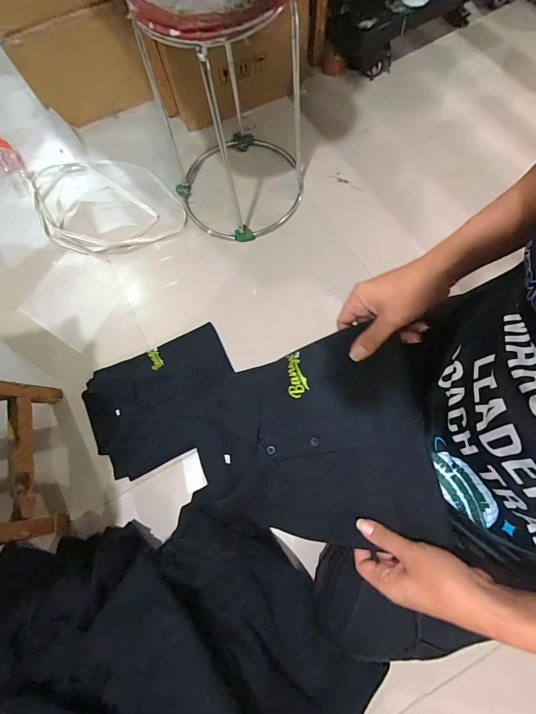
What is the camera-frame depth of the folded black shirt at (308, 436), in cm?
46.0
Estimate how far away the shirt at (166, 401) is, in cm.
76.3
